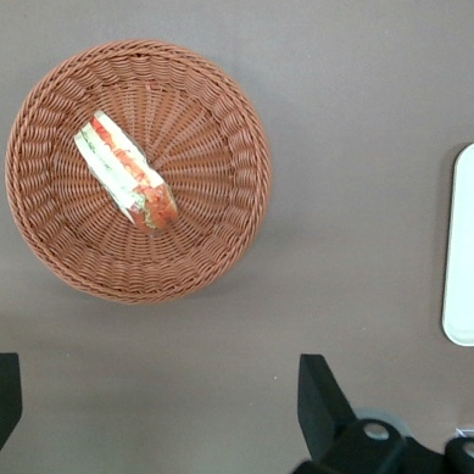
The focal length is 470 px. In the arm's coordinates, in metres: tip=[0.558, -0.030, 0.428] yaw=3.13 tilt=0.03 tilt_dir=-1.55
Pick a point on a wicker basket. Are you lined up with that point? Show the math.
Wicker basket: at (196, 127)
Where the gripper would land: (186, 206)
Gap right in the image ≈ 0.013 m
Gap up in the image ≈ 0.094 m
Image right, in the arm's axes = (cos(yaw), sin(yaw)) = (cos(3.13), sin(3.13)) = (-1.000, 0.012)
Image up, in the arm's axes = (-sin(yaw), cos(yaw)) = (-0.012, -1.000)
Move = gap right × image right + gap up × image up = 0.013 × (-1.000, 0.012) + 0.094 × (-0.012, -1.000) = (-0.014, -0.094) m
Target = tip + move = (0.558, -0.030) + (-0.014, -0.094) = (0.544, -0.124) m
Length of the move = √((-0.014)² + (-0.094)²) = 0.095 m
Lined up (within 0.02 m)? 0.095 ≥ 0.02, so no
